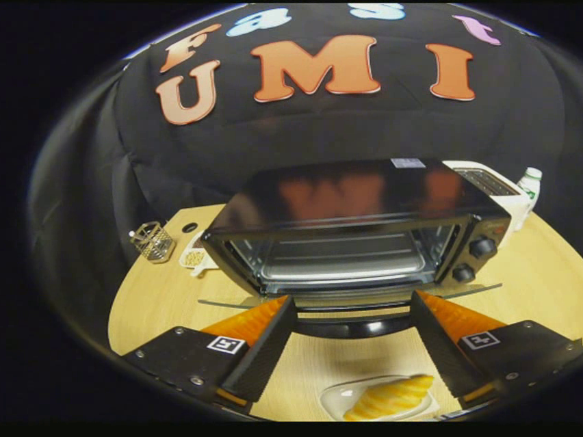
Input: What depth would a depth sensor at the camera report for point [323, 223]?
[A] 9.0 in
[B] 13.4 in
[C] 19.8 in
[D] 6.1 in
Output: [A] 9.0 in
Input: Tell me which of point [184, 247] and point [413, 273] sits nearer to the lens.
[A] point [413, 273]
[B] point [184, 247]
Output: [A] point [413, 273]
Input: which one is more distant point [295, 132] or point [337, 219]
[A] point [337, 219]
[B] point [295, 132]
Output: [B] point [295, 132]
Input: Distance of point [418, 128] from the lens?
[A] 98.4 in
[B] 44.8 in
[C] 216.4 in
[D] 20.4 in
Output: [D] 20.4 in
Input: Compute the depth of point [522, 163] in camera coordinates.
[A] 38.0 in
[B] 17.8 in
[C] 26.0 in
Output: [B] 17.8 in
